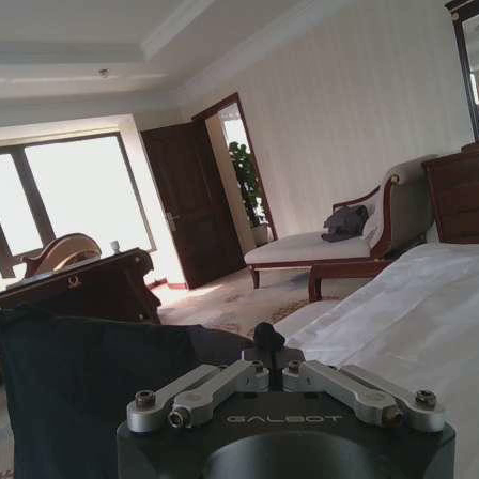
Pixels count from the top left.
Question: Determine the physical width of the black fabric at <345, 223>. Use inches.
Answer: Something like 14.4 in.

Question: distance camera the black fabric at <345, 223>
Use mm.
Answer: Close to 3479 mm.

